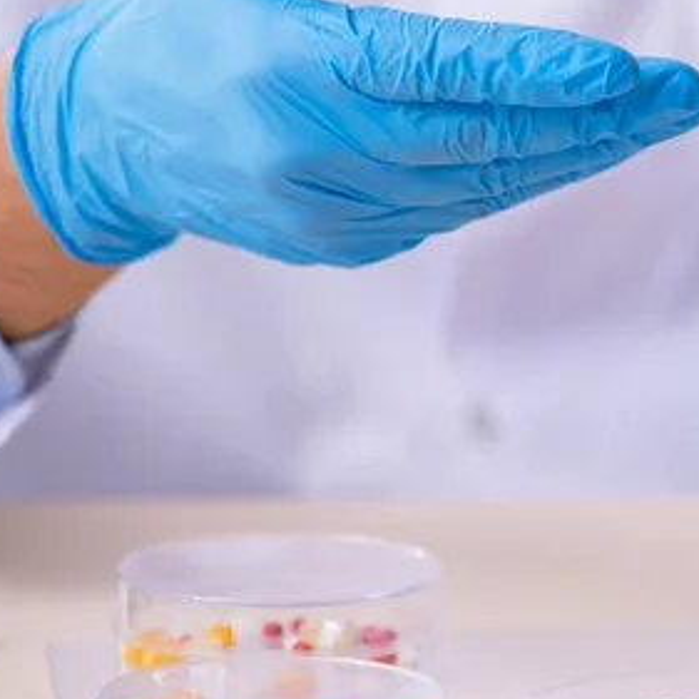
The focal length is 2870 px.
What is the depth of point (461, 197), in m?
0.80
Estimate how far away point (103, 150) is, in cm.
83.8
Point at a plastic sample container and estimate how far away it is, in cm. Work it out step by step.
Pixel: (279, 600)
Endpoints: (123, 603), (436, 598)
Apparent size = sqrt((436 - 123)^2 + (603 - 598)^2) = 313 px
True size: about 8.4 cm
Distance = focal length * true size / apparent size = 2870 * 8.4 / 313 = 77.0 cm
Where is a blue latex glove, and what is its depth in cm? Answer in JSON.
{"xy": [304, 98], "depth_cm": 78.7}
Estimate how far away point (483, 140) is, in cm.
77.7
